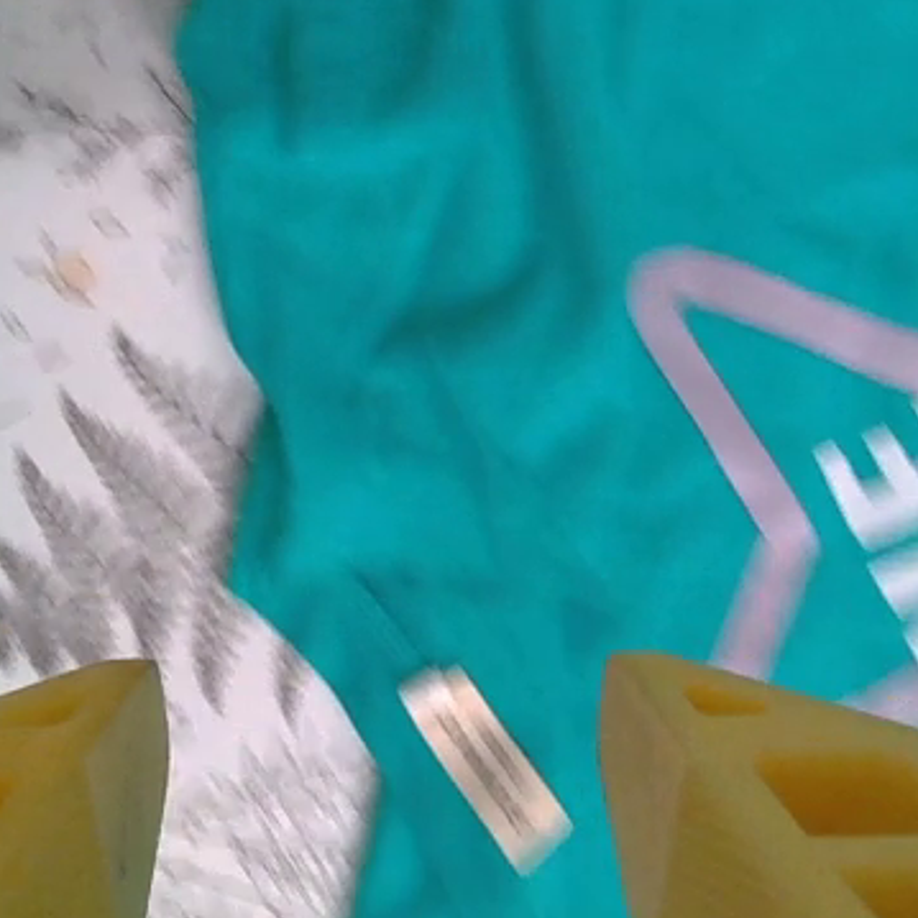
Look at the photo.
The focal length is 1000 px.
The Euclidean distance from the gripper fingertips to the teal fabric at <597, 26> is 193 mm.
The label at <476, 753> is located 157 mm from the end effector's fingertips.
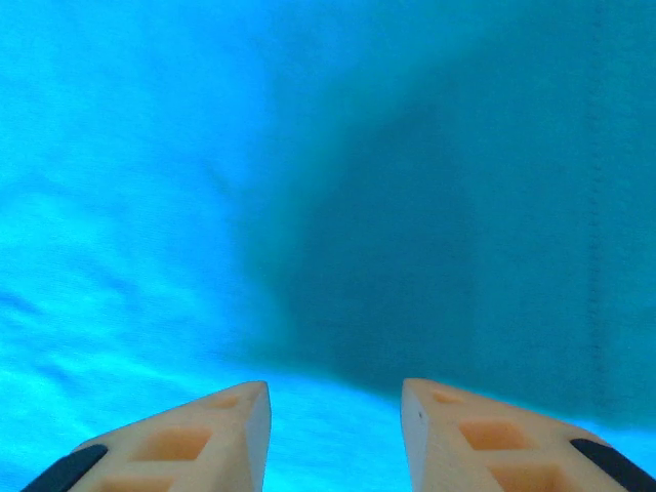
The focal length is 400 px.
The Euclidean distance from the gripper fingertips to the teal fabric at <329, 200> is 47 mm.
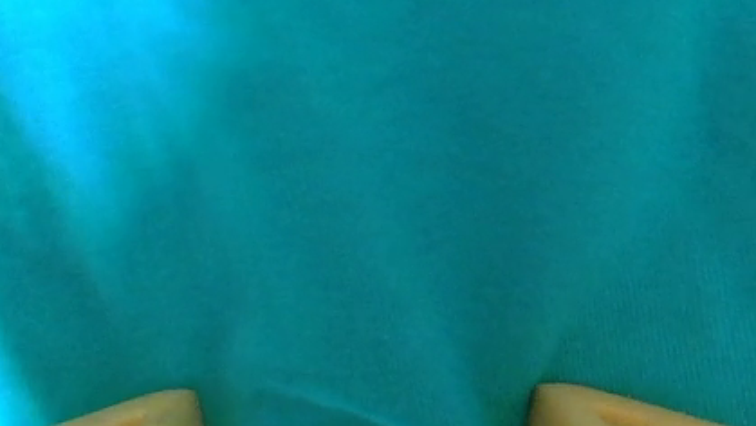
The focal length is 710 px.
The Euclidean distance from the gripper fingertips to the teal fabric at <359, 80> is 45 mm.
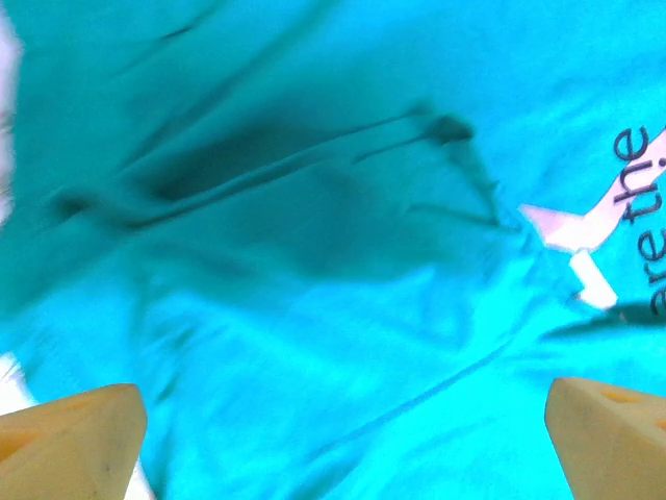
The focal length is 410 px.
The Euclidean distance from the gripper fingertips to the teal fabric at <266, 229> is 81 mm.
